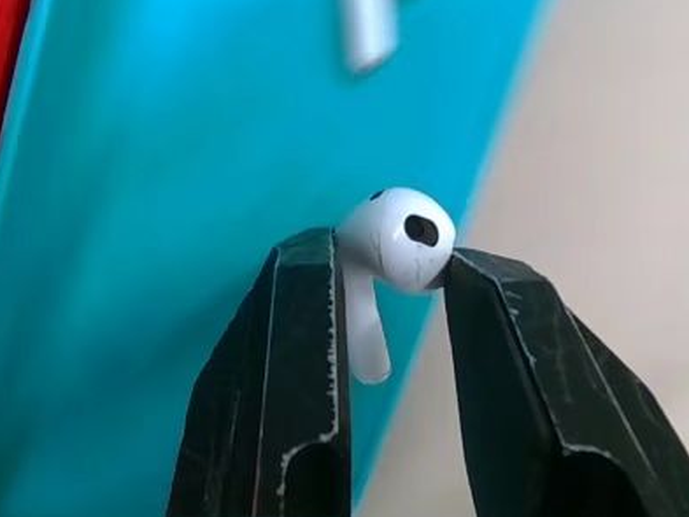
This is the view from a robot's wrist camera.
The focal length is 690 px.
What's farther from the viewpoint: pixel 319,461 or pixel 139,84?
Options: pixel 139,84 | pixel 319,461
pixel 139,84
What's farther from the viewpoint: pixel 323,44 or pixel 326,333?
Options: pixel 326,333 | pixel 323,44
pixel 323,44
Estimate the distance from the camera to pixel 97,109.
Options: 15.5 centimetres | 6.6 centimetres | 23.7 centimetres | 10.1 centimetres
10.1 centimetres
what is distance of pixel 290,242 to the camera
Options: 4.3 centimetres | 9.3 centimetres
9.3 centimetres
Is pixel 177,46 out past 30 centimetres from the camera?
Options: Yes | No
No
